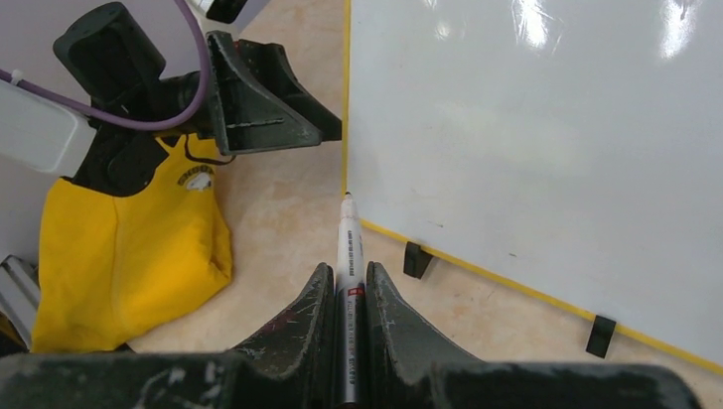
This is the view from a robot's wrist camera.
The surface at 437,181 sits 35.0 centimeters from the camera.
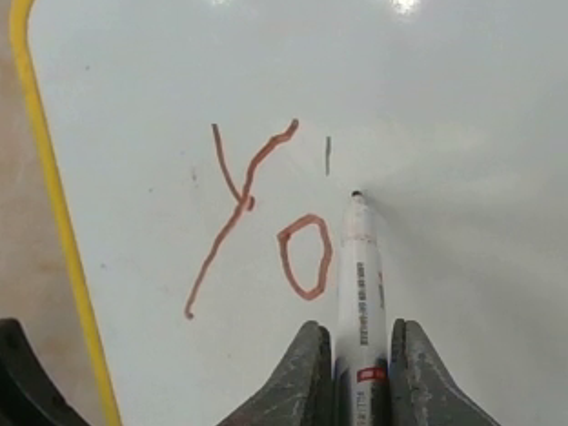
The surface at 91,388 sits 46.8 centimeters from the camera.
